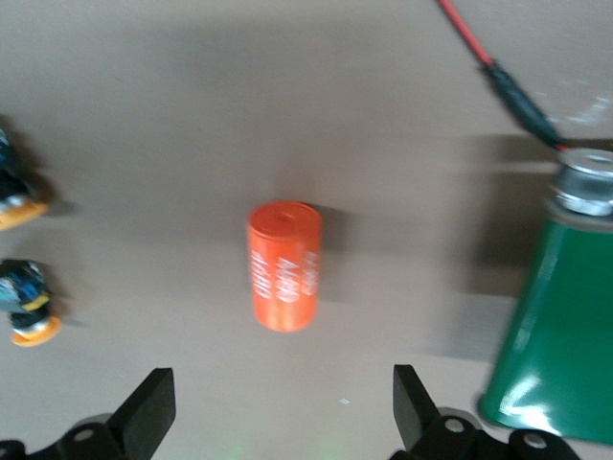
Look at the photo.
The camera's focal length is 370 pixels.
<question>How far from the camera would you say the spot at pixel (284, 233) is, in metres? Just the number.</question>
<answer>0.225</answer>
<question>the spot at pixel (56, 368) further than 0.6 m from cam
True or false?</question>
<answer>False</answer>
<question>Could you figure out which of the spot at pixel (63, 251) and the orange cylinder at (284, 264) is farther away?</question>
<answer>spot at pixel (63, 251)</answer>
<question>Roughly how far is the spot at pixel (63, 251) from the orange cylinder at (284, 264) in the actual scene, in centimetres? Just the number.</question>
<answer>22.0</answer>
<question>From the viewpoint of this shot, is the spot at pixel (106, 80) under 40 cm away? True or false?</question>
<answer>True</answer>
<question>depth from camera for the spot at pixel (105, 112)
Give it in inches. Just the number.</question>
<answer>9.5</answer>
